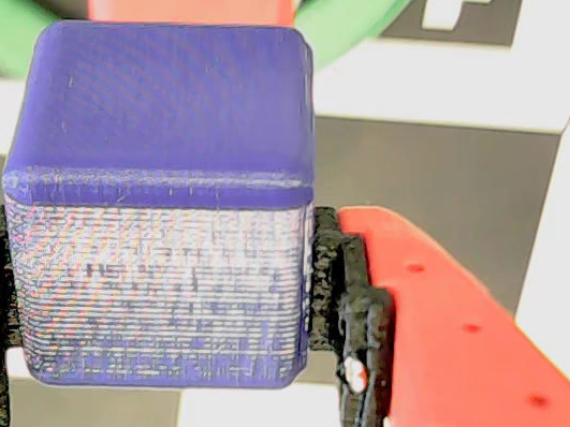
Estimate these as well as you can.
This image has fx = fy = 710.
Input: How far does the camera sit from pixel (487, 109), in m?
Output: 0.111
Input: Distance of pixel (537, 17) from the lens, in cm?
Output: 10.4
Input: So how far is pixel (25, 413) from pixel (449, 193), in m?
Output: 0.090
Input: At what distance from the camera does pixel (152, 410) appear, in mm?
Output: 134
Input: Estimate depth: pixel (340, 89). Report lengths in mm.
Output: 109
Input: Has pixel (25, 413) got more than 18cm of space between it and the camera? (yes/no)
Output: no
